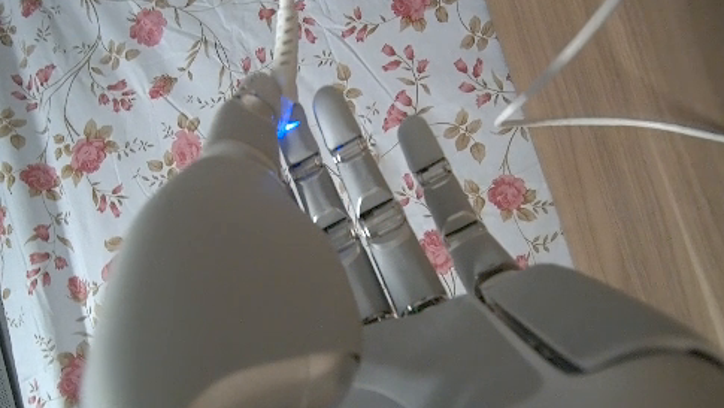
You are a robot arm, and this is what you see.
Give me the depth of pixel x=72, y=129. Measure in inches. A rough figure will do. 20 inches
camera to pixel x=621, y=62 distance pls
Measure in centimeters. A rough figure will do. 32 centimeters
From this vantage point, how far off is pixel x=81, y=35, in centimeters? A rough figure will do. 54 centimeters
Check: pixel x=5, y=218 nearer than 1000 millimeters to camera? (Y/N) Y
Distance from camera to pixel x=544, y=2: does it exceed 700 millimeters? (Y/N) N
